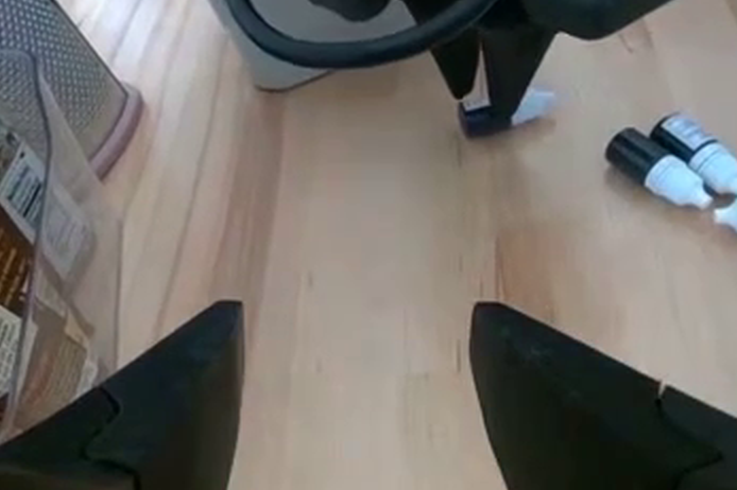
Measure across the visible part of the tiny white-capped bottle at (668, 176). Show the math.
True size ≈ 4.8 cm
Edges: (613, 141), (709, 202)
Size in the image = √((709 - 613)² + (202 - 141)²) = 114 px
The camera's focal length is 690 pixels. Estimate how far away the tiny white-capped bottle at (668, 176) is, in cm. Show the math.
Depth = focal length · true size / size in the image = 690 · 4.8 / 114 = 29.1 cm
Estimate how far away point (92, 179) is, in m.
0.362
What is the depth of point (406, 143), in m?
0.365
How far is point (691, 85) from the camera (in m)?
0.337
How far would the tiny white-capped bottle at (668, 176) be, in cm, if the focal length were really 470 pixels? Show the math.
Depth = focal length · true size / size in the image = 470 · 4.8 / 114 = 19.8 cm
